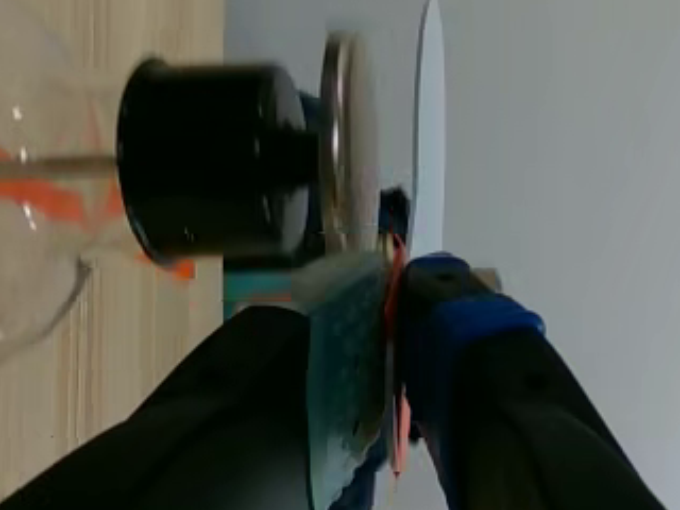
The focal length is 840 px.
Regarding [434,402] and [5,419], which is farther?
[5,419]

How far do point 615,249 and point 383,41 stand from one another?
0.429 metres

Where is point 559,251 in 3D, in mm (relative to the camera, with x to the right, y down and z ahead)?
(308, -4, 1137)

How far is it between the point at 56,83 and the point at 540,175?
0.786 metres

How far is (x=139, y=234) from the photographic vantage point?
0.526ft

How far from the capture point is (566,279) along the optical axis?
1.162 m

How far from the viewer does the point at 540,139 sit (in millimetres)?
1051

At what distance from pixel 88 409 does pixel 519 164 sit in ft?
2.531

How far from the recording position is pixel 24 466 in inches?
14.12

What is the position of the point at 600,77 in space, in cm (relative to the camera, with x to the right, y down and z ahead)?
(32.1, -22.0, 99.5)

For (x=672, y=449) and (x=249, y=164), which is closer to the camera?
(x=249, y=164)

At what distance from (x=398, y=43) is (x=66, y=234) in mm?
685

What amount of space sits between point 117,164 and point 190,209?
0.014 meters

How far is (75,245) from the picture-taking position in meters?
0.409

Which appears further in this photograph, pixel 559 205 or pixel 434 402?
pixel 559 205

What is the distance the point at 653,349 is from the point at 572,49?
0.496 m

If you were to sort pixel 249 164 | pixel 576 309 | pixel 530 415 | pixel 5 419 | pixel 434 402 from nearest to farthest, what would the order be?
pixel 530 415 → pixel 434 402 → pixel 249 164 → pixel 5 419 → pixel 576 309

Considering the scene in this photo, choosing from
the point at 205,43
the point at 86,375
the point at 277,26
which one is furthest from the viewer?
the point at 277,26

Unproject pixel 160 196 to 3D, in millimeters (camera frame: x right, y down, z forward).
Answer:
(-31, -10, 154)

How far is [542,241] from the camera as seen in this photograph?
113.2 centimetres

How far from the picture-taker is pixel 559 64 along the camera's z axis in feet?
3.263

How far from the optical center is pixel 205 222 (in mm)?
156

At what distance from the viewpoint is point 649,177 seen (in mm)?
1057
